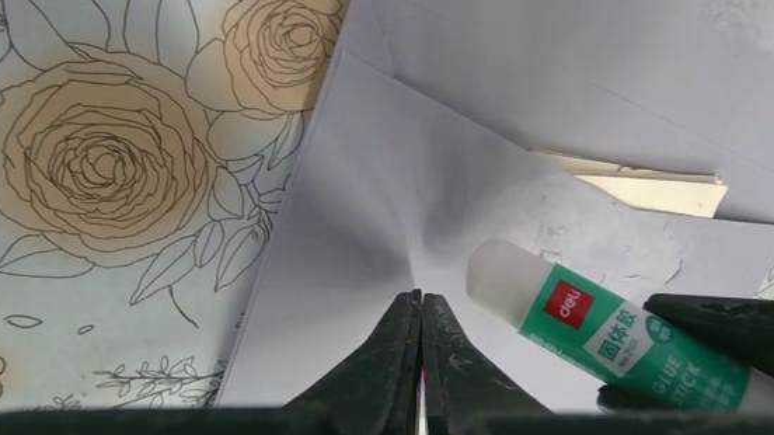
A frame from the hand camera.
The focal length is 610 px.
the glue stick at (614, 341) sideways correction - 4 centimetres right.
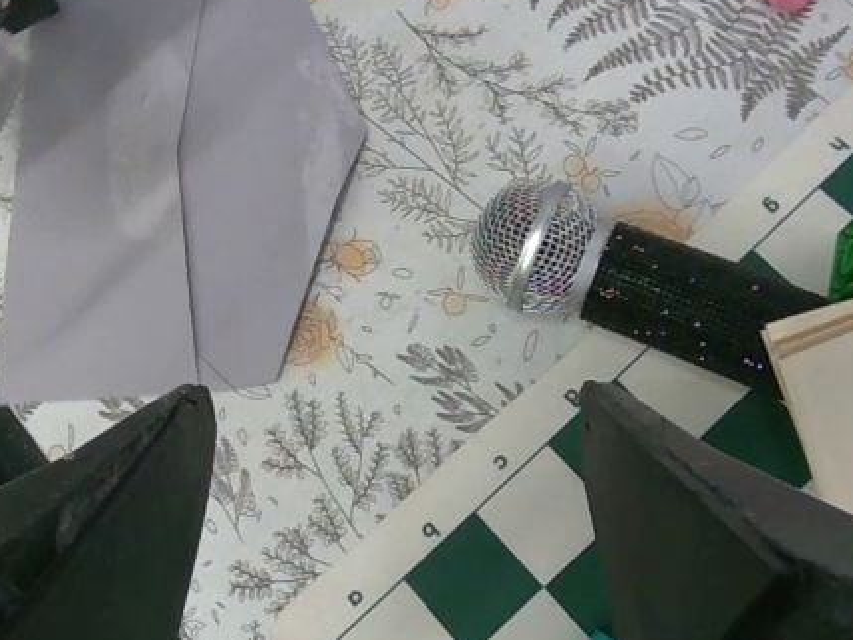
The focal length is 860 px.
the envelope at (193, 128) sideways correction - 9 centimetres left.
